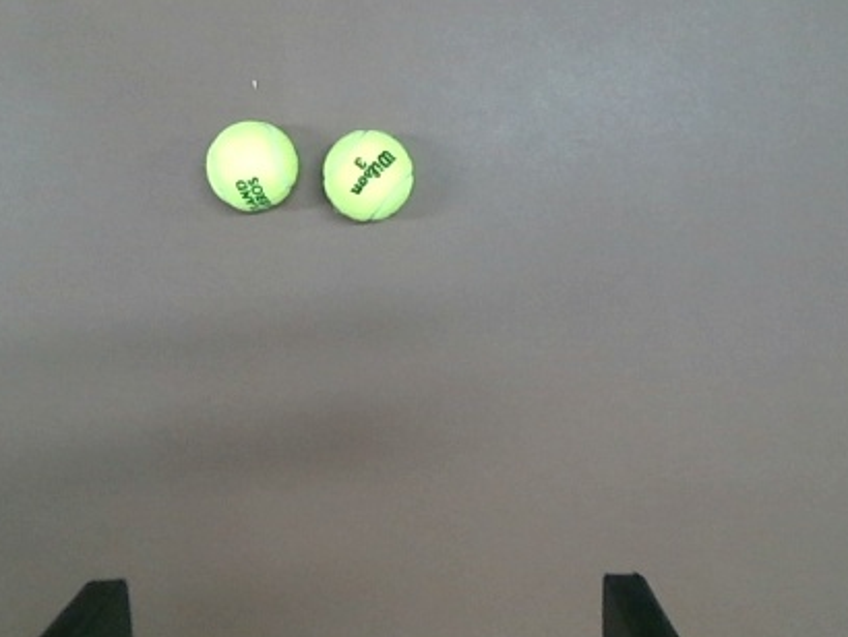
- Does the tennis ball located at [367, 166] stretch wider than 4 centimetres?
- Yes.
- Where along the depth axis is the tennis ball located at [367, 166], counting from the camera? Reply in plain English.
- In this image, the depth of the tennis ball located at [367, 166] is roughly 58.3 centimetres.
